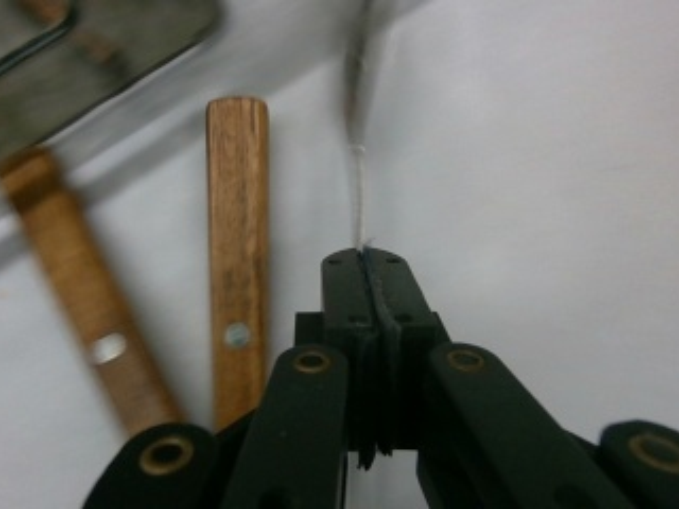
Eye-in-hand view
> How long would a straight line from point (306, 64) to point (614, 100) be in millimeters?
About 90 mm.
> distance camera point (573, 20)
In millimeters, please.
About 139 mm.
> How far from the camera would you say point (28, 153) is in millimeters?
About 118 mm.
> Give me the depth of point (463, 304). In millimeters, please.
About 125 mm.
> i need the depth for point (306, 64)
In millimeters, please.
About 134 mm.
